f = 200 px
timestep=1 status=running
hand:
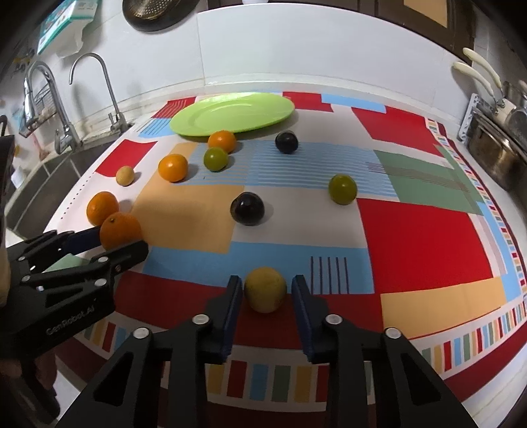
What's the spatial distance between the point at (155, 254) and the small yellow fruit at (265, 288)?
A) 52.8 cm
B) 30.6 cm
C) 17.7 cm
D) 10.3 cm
D
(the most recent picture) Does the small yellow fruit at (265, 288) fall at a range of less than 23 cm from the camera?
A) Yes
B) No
A
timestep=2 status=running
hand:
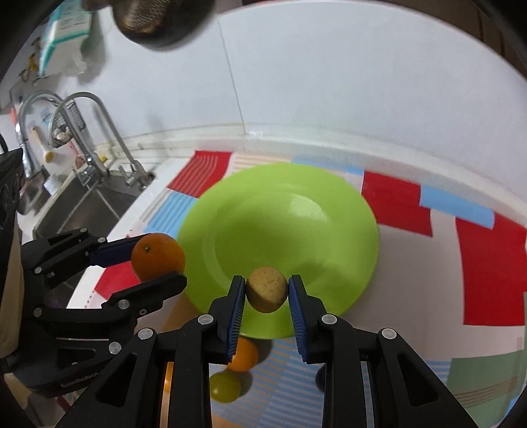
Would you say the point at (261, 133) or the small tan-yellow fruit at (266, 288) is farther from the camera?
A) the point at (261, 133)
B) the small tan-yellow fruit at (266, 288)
A
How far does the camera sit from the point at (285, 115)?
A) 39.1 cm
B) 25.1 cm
B
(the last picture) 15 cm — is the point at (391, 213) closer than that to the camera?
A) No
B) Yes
A
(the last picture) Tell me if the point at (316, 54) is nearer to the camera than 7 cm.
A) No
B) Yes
A
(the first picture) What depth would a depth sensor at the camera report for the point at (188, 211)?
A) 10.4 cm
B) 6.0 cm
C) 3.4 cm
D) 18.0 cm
D
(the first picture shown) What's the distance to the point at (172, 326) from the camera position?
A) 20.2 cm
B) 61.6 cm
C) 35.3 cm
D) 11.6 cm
D
